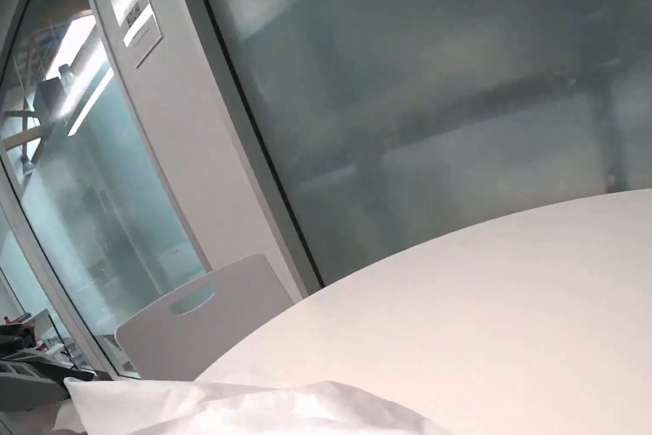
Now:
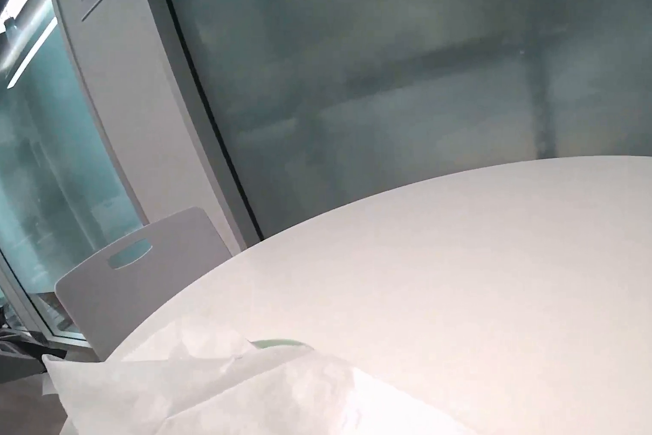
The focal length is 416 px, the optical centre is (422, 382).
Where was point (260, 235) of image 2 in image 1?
[320, 282]
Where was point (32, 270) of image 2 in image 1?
[98, 312]
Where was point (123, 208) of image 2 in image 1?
[188, 255]
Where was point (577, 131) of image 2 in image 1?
[639, 164]
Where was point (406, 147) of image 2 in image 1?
[462, 189]
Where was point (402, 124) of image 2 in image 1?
[458, 167]
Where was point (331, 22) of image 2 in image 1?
[385, 69]
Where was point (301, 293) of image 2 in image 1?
[363, 340]
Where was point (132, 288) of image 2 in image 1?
[194, 333]
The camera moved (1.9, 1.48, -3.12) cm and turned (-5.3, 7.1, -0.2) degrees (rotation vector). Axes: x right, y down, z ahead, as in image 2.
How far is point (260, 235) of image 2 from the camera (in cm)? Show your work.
In image 1: (320, 282)
Lens distortion: small
Without the rotation = (320, 282) rotated by (5.3, -7.1, 0.2) degrees = (260, 235)
Shift in x = 260 - 260 = 0 px, too small to triangulate
Depth by eye ≈ 139.5 cm
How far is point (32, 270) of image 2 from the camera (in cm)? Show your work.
In image 1: (98, 312)
Lens distortion: too large to triangulate
Depth by eye ≈ 273.8 cm
